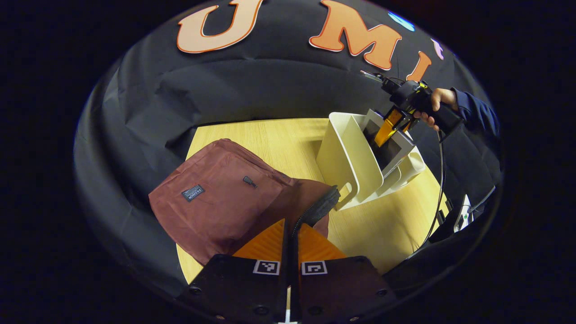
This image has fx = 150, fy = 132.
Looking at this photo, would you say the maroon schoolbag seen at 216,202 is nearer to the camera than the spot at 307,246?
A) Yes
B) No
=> B
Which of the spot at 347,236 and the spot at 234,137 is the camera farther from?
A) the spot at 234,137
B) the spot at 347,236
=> A
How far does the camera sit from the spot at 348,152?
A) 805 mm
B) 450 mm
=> B
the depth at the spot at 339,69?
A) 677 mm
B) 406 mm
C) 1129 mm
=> B
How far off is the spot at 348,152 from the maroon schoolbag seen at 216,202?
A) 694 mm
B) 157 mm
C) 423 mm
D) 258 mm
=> C
